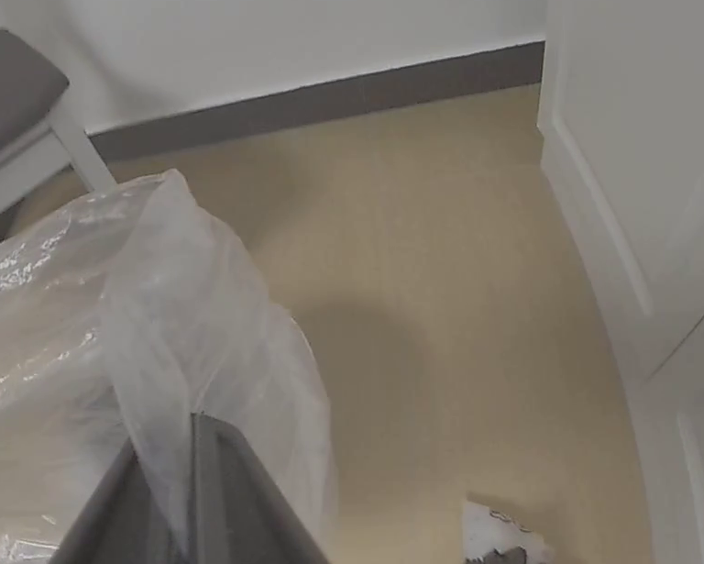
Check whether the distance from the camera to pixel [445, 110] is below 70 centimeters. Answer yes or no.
No.
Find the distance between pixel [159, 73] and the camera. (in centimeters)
77.3 centimeters.
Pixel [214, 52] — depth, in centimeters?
75.5 centimeters.
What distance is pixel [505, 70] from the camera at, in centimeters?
85.4 centimeters.
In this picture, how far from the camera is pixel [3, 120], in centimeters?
32.0 centimeters.
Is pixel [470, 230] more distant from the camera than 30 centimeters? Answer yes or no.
Yes.
